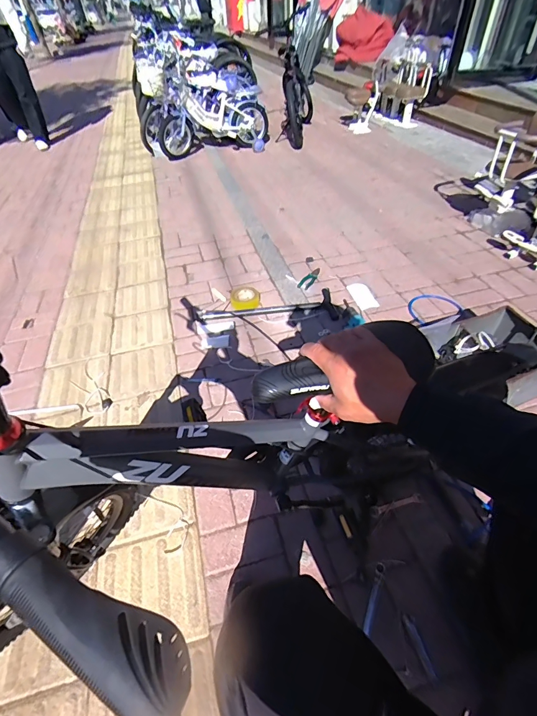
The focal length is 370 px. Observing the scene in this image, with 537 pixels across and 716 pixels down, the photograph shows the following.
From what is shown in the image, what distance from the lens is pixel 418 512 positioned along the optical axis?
939mm

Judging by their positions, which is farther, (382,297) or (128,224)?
(128,224)

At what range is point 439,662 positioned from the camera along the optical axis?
71.5 cm

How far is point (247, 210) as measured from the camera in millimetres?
2188

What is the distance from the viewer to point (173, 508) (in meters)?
0.984

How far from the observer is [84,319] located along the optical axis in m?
1.589

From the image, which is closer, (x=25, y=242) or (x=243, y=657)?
(x=243, y=657)

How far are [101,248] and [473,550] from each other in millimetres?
2123

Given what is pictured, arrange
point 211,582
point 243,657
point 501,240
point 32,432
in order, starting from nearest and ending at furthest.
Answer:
point 243,657, point 32,432, point 211,582, point 501,240

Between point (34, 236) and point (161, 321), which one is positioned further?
point (34, 236)

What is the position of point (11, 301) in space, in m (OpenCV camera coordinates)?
(-1.196, -0.265, 1.702)

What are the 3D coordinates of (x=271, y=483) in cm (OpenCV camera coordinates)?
(0.7, 24.8, 72.4)

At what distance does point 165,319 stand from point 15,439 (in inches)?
47.93

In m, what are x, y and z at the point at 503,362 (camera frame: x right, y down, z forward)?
(0.428, 0.008, 0.665)

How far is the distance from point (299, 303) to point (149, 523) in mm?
1001

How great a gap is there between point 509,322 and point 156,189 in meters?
2.333

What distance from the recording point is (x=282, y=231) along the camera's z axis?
6.676ft

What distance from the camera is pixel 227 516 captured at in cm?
96.9

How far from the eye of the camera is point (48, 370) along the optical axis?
4.460 feet

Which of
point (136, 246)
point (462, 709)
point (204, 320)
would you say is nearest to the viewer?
point (462, 709)

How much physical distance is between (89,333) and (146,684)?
1522mm

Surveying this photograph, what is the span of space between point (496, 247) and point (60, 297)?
208.6cm

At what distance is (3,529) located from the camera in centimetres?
22.2
